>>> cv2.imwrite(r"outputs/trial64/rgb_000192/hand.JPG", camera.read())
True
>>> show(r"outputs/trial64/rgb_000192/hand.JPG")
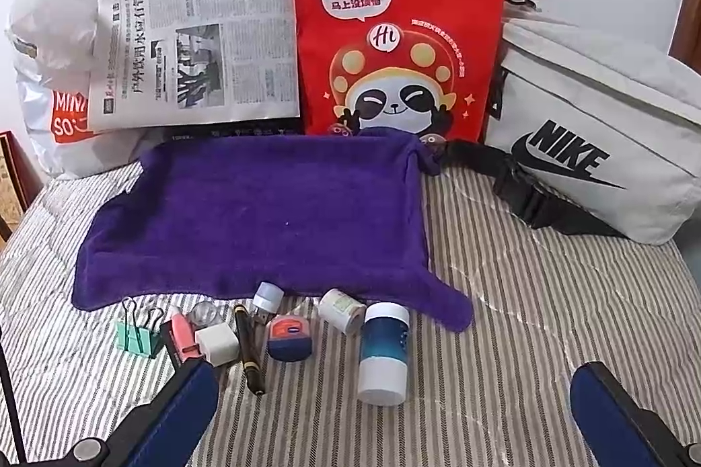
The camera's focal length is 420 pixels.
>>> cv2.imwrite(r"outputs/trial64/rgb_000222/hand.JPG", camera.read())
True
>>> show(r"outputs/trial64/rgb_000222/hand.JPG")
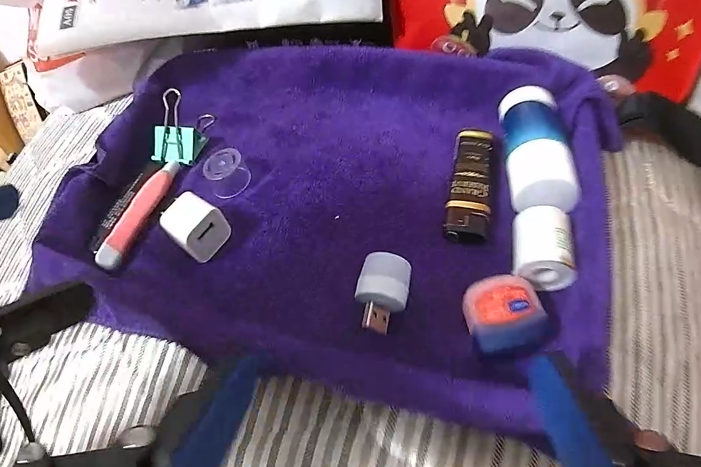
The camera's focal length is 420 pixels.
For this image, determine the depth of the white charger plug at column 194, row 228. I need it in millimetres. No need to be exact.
Roughly 201 mm
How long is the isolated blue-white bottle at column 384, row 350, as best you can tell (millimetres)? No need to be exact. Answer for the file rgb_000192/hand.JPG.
Roughly 81 mm
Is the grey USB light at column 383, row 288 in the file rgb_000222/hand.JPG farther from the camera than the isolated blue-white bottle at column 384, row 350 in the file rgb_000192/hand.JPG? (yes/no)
No
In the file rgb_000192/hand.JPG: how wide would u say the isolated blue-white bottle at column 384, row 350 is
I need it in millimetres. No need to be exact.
Roughly 36 mm
